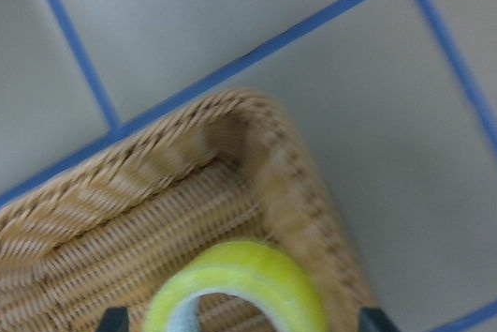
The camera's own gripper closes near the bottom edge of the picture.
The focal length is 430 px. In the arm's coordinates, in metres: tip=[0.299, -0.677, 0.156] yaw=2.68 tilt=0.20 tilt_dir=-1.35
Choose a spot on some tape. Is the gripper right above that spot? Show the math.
Tape: pixel (247, 270)
Going straight down, the gripper lands at: (250, 272)
Error right in the picture ≈ -0.003 m
Error up in the picture ≈ 0.001 m
Picture right, in the arm's axes = (cos(yaw), sin(yaw)) = (cos(2.68), sin(2.68)) = (-0.895, 0.445)
Picture up, in the arm's axes = (-sin(yaw), cos(yaw)) = (-0.445, -0.895)
Move = error right · picture right + error up · picture up = -0.003 · (-0.895, 0.445) + 0.001 · (-0.445, -0.895) = (0.002, -0.002) m
Target = tip + move = (0.299, -0.677) + (0.002, -0.002) = (0.301, -0.679) m
Distance to move = √(0.002² + (-0.002)²) = 0.003 m
Lined up (within 0.02 m)? 0.003 < 0.02, so yes
